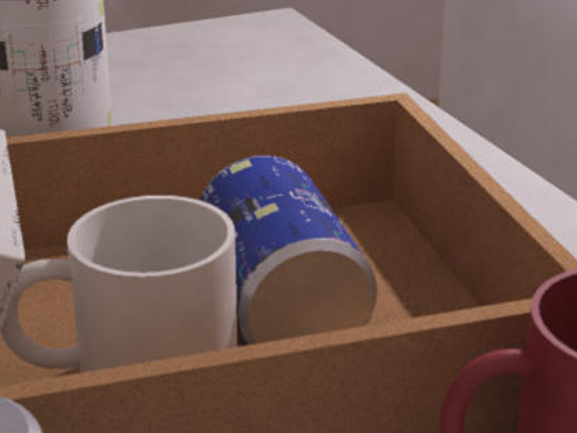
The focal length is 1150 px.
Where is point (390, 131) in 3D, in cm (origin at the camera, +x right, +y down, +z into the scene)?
(6.6, -5.5, 74.3)

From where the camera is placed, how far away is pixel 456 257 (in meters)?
0.674

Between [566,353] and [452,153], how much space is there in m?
0.235

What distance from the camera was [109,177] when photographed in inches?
27.60

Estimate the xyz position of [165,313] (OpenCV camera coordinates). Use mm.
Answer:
(-56, 44, 523)

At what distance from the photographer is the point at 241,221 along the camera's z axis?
602 millimetres

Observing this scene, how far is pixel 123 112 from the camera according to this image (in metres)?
0.907

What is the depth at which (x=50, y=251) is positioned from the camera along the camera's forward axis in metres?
0.706

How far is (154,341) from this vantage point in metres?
0.529

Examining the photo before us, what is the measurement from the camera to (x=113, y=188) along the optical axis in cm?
70.5

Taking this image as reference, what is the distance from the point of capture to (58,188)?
0.695 metres
